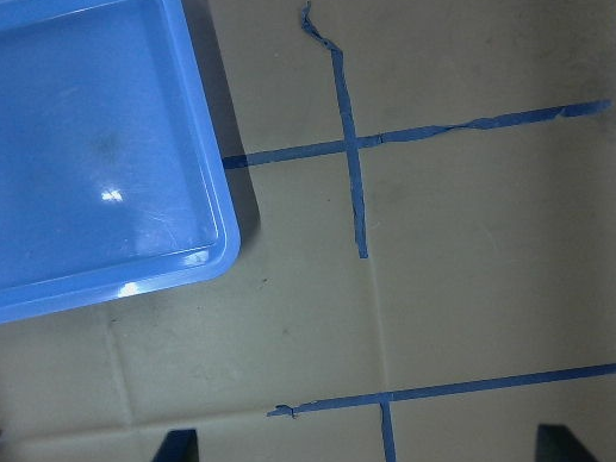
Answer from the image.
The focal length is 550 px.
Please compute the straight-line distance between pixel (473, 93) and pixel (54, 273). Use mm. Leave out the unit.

405

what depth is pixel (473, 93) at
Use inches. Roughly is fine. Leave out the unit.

18

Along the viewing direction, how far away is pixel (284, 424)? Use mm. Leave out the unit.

530

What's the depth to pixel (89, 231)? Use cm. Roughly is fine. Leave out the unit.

50

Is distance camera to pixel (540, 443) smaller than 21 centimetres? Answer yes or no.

yes

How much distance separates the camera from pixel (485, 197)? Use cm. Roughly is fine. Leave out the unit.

48

